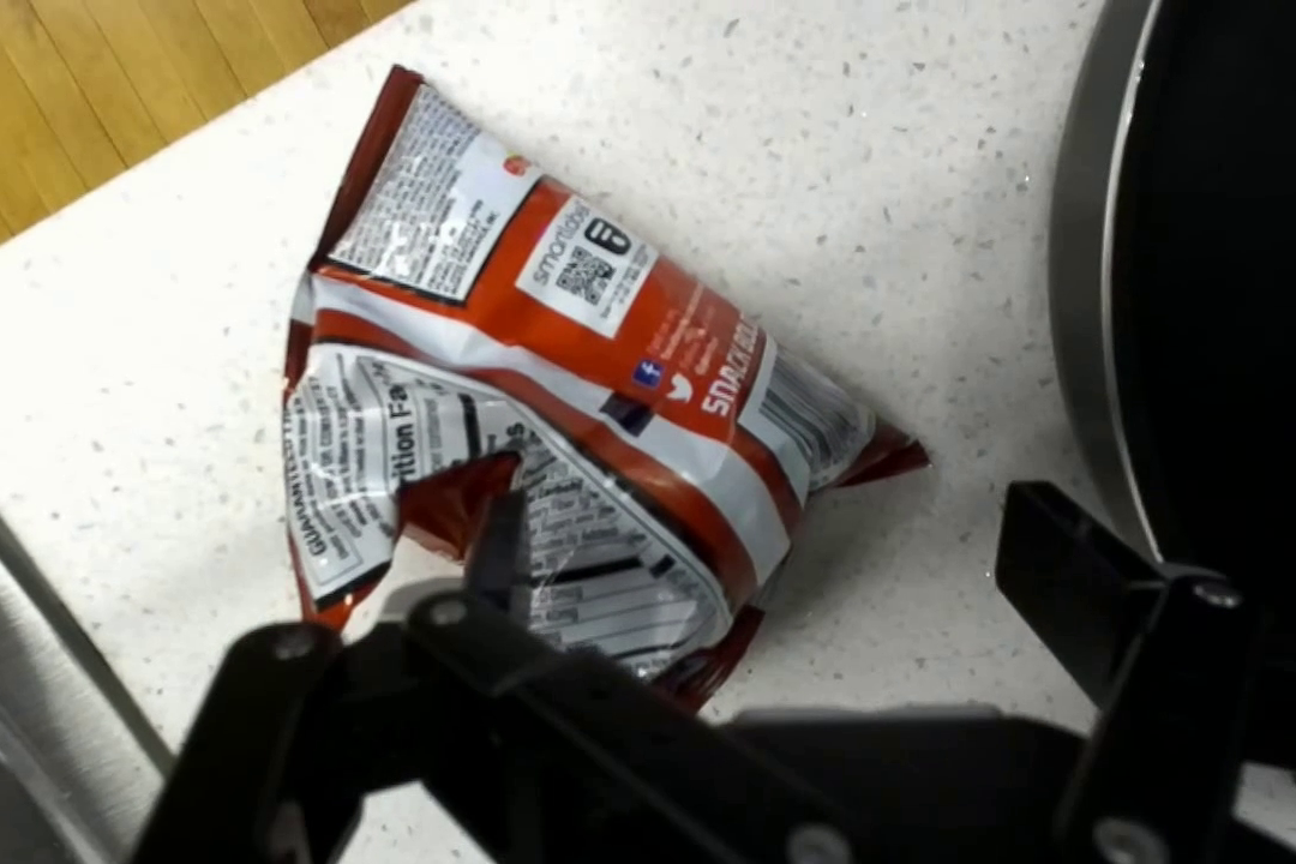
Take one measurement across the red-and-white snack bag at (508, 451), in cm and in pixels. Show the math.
True size ≈ 12.3 cm
Opposite edges: (297, 297), (754, 630)
Size in pixels = √((754 - 297)² + (630 - 297)²) = 565 px
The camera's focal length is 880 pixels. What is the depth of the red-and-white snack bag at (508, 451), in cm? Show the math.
Depth = focal length · true size / size in pixels = 880 · 12.3 / 565 = 19.2 cm
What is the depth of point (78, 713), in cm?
25.0
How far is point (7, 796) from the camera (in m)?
0.259
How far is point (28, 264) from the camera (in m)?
0.226
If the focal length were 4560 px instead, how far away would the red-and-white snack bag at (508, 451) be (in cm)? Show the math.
Depth = focal length · true size / size in pixels = 4560 · 12.3 / 565 = 99.3 cm
